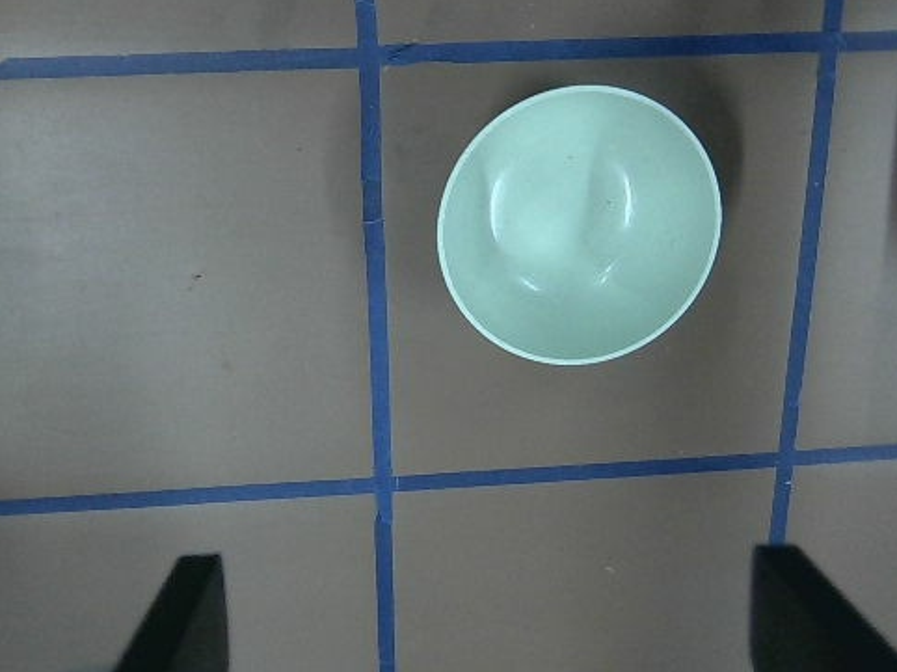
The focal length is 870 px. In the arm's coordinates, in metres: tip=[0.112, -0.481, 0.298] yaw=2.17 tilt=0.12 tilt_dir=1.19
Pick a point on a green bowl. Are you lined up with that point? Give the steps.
Green bowl: pixel (577, 229)
Going straight down, the gripper lands at: (401, 244)
Error right in the image ~ 0.092 m
Error up in the image ~ 0.006 m
Image right, in the arm's axes = (cos(yaw), sin(yaw)) = (cos(2.17), sin(2.17)) = (-0.564, 0.826)
Image up, in the arm's axes = (-sin(yaw), cos(yaw)) = (-0.826, -0.564)
Move = error right * image right + error up * image up = 0.092 * (-0.564, 0.826) + 0.006 * (-0.826, -0.564) = (-0.057, 0.073) m
Goal = tip + move = (0.112, -0.481) + (-0.057, 0.073) = (0.055, -0.408) m
Distance to move = sqrt((-0.057)**2 + 0.073**2) = 0.093 m
Lined up (within 0.02 m)? 0.093 >= 0.02, so no
